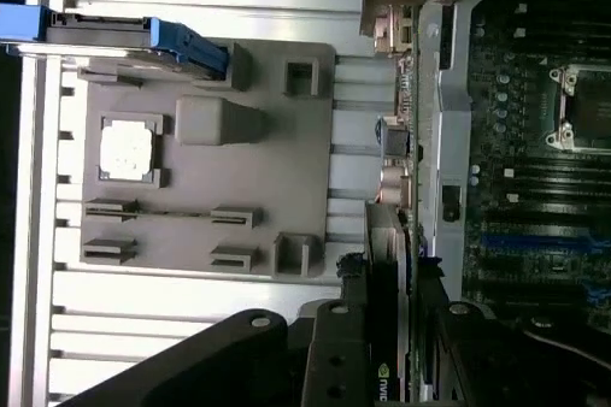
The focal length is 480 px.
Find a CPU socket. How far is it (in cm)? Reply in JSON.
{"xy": [607, 102], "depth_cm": 40.2}
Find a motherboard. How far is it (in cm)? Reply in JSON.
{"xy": [610, 189], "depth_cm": 40.2}
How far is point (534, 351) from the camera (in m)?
0.097
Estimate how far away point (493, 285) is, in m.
0.405
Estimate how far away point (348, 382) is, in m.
0.078
